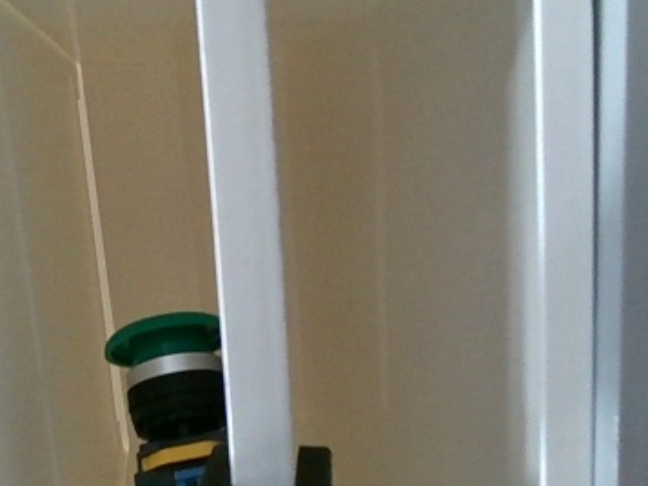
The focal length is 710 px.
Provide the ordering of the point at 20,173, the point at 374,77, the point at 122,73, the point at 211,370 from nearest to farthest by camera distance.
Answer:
the point at 211,370
the point at 20,173
the point at 374,77
the point at 122,73

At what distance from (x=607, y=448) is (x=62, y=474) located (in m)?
0.175

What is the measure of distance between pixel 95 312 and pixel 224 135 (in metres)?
0.301

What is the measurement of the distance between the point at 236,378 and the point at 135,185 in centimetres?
31.9

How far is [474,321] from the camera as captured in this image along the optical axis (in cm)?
21.5

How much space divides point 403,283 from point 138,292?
21.0 cm

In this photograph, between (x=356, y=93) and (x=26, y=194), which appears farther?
(x=356, y=93)

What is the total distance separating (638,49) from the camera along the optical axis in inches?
5.49

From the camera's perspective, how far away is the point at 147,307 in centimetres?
44.3

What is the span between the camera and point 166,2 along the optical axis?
0.762ft

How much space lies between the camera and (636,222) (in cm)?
14.5

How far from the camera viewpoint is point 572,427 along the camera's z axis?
0.155m

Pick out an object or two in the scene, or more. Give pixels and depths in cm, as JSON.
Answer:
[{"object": "green button", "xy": [167, 349], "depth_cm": 20.4}]

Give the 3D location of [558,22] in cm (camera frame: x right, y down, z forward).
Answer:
(4.7, -4.4, 14.1)

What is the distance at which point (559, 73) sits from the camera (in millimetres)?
143

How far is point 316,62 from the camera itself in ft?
1.085

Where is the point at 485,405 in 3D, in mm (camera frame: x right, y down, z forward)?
(48, 48, 210)

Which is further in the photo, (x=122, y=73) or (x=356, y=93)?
(x=122, y=73)
